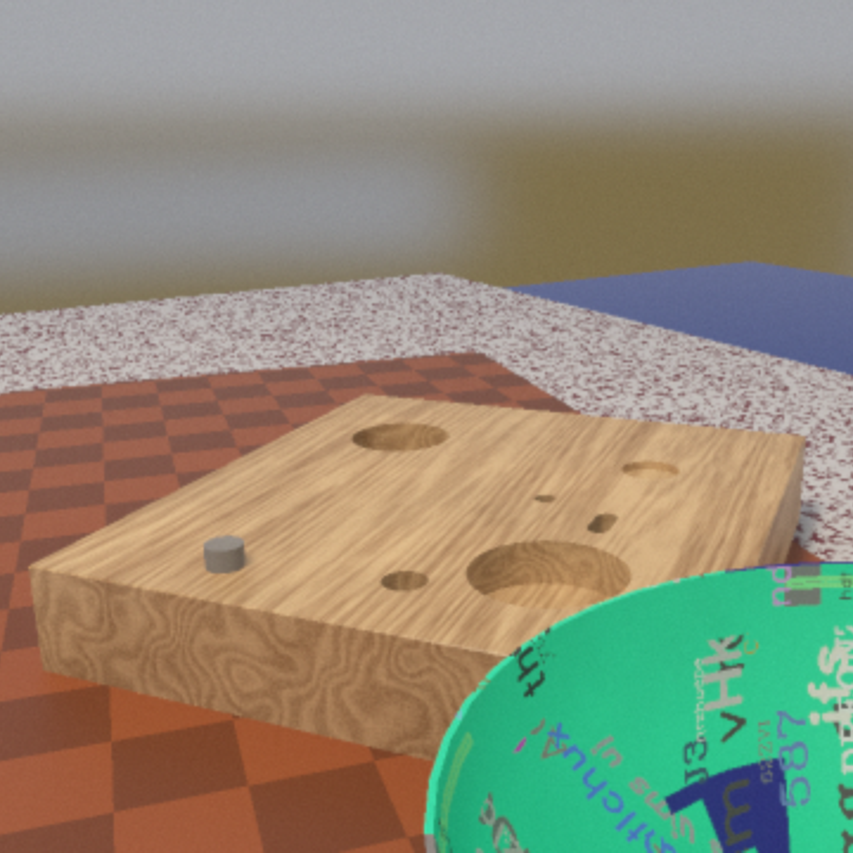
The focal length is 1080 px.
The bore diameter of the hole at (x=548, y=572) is 46 mm.
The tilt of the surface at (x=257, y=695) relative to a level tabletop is 90 degrees.
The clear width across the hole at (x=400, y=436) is 38 mm.
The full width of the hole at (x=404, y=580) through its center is 13 mm.
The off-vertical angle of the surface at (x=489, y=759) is 23 degrees.
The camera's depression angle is 16 degrees.
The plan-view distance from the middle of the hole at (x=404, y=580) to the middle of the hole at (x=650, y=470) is 123 mm.
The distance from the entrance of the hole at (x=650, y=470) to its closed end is 3 mm.
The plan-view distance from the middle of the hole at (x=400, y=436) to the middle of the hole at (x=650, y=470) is 102 mm.
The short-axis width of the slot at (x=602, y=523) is 7 mm.
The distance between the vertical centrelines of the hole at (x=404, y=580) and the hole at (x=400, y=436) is 137 mm.
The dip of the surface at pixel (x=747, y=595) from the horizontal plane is 72 degrees.
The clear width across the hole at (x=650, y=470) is 20 mm.
